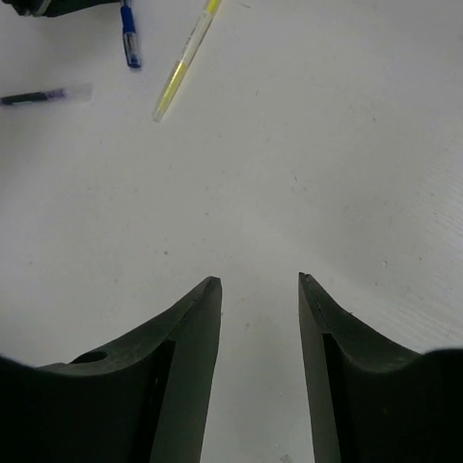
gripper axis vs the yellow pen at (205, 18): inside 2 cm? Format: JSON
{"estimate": false}
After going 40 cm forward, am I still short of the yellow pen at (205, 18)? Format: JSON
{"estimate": false}
